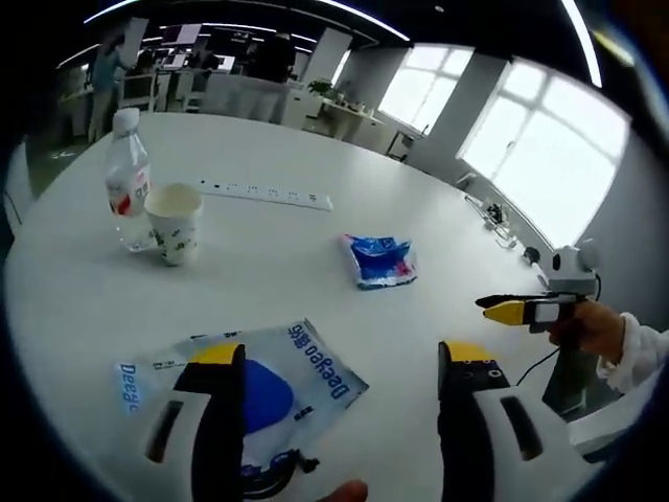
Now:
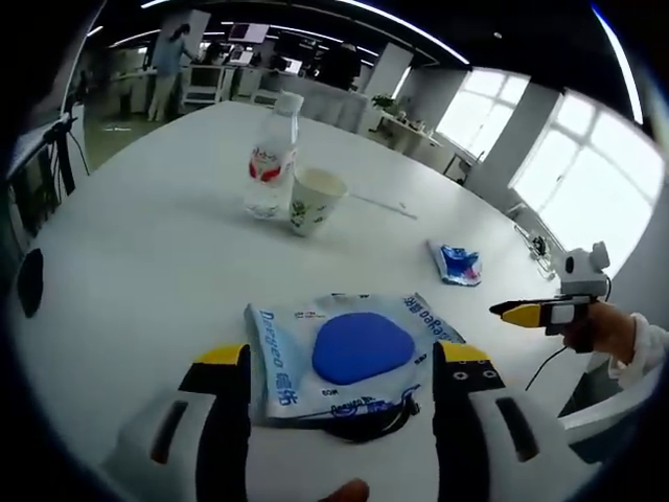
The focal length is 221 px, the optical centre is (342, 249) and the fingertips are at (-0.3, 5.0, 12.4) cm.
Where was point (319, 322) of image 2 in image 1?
[177, 372]
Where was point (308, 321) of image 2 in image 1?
[167, 372]
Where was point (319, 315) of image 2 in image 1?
[179, 364]
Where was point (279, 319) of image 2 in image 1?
[140, 372]
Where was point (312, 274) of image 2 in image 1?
[178, 312]
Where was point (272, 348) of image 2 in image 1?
[131, 406]
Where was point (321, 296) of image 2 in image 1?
[180, 341]
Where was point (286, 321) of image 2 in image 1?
[147, 374]
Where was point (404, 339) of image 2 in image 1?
[279, 388]
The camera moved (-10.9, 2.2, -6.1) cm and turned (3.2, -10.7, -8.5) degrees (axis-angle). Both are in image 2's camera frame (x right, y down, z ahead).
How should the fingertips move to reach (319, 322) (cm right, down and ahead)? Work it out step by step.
In image 1: (177, 372)
Lens distortion: too large to triangulate
Depth by eye: about 20.9 cm
Right of the camera: about -2.3 cm
Down from the camera: about 7.2 cm
Offset = (right, down, depth) - fingertips = (-2.3, 7.2, 20.9) - (-0.3, 5.0, 12.4) = (-2.0, 2.2, 8.5) cm
Between the fingers? no
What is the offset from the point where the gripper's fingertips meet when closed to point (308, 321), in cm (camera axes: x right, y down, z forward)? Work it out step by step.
In image 1: (167, 372)
Lens distortion: too large to triangulate
Depth by eye: about 20.7 cm
Right of the camera: about -3.3 cm
Down from the camera: about 7.1 cm
Offset = (right, down, depth) - fingertips = (-3.3, 7.1, 20.7) - (-0.3, 5.0, 12.4) = (-3.0, 2.1, 8.3) cm
Between the fingers? no
